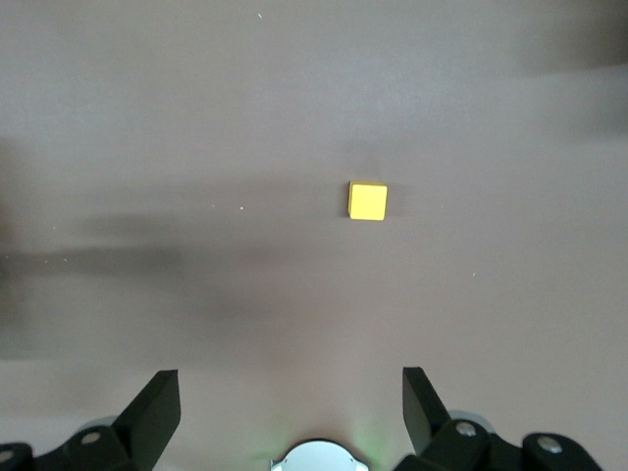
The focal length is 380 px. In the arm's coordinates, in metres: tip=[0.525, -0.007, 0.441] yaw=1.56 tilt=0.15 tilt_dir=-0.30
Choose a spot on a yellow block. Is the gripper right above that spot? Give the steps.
Yellow block: at (367, 195)
Going straight down, the gripper lands at: (318, 201)
Gap right in the image ≈ 0.071 m
Gap up in the image ≈ 0.017 m
Image right, in the arm's axes = (cos(yaw), sin(yaw)) = (cos(1.56), sin(1.56)) = (0.011, 1.000)
Image up, in the arm's axes = (-sin(yaw), cos(yaw)) = (-1.000, 0.011)
Move = gap right · image right + gap up · image up = 0.071 · (0.011, 1.000) + 0.017 · (-1.000, 0.011) = (-0.016, 0.071) m
Goal = tip + move = (0.525, -0.007) + (-0.016, 0.071) = (0.509, 0.064) m
Distance to move = √((-0.016)² + 0.071²) = 0.073 m
Lined up (within 0.02 m)? 0.073 ≥ 0.02, so no
